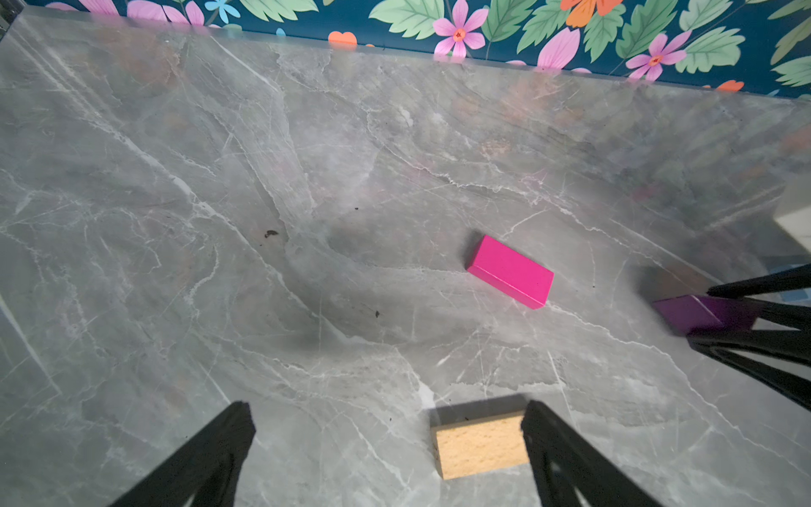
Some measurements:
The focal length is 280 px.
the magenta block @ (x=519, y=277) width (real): 0.031 m
